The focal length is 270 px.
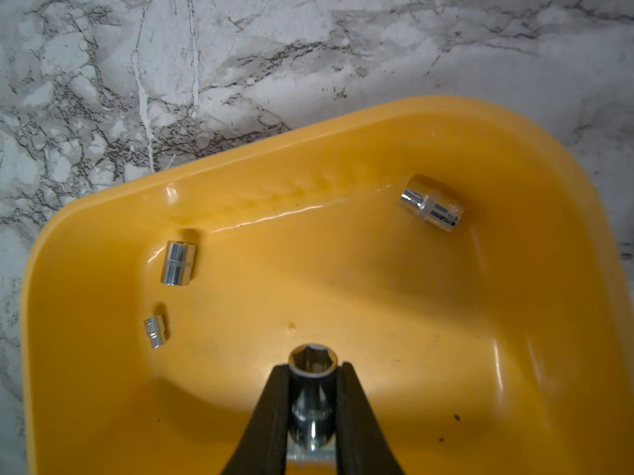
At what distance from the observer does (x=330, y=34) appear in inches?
6.43

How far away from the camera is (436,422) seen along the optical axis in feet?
0.464

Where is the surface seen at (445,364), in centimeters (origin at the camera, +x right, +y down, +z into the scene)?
(6.7, 6.2, 14.1)

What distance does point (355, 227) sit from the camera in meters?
0.152

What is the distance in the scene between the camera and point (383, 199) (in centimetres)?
14.8

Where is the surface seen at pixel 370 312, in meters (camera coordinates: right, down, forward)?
(0.030, 0.039, 0.151)

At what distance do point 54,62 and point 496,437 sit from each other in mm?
405

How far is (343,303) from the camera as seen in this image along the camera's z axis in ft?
0.509

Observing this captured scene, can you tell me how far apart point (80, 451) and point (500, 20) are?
0.309m

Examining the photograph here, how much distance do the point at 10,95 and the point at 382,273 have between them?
36.5cm

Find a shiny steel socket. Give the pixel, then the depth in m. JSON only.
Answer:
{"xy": [312, 401], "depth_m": 0.079}

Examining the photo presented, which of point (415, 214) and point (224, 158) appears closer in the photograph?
point (224, 158)

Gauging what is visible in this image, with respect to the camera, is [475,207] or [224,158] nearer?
[224,158]

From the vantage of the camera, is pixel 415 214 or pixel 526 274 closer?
pixel 526 274

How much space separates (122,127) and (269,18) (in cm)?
13.6

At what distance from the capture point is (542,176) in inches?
3.28

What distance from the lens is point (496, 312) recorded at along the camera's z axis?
133 mm

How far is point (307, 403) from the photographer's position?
0.079 metres
